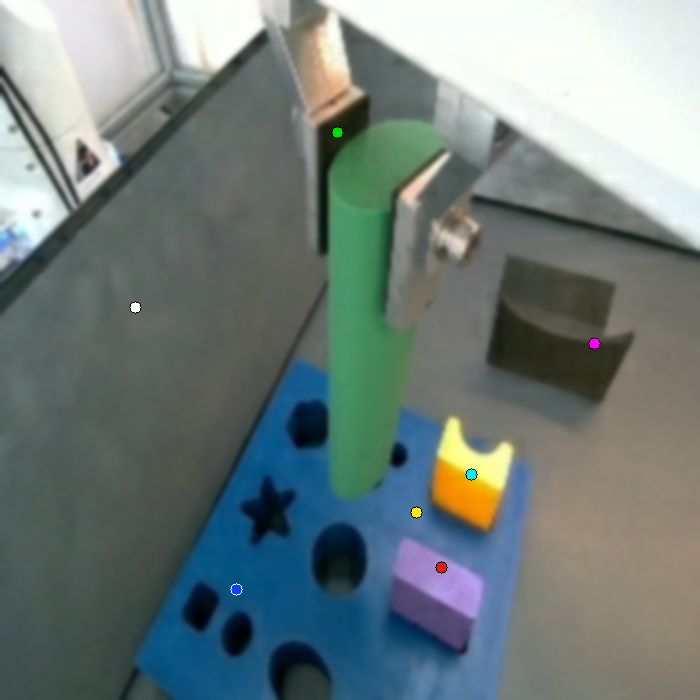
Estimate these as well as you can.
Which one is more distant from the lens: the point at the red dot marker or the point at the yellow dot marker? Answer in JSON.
{"result": "point at the yellow dot marker"}
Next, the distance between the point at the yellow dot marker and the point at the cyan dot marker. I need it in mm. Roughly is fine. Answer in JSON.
{"result_mm": 60}
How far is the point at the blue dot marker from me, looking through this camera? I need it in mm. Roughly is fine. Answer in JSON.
{"result_mm": 319}
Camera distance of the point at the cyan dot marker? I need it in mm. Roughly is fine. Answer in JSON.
{"result_mm": 302}
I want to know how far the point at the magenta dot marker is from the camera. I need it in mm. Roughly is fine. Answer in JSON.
{"result_mm": 407}
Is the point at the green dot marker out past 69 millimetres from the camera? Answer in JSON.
{"result": true}
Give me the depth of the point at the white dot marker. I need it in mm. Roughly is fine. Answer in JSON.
{"result_mm": 385}
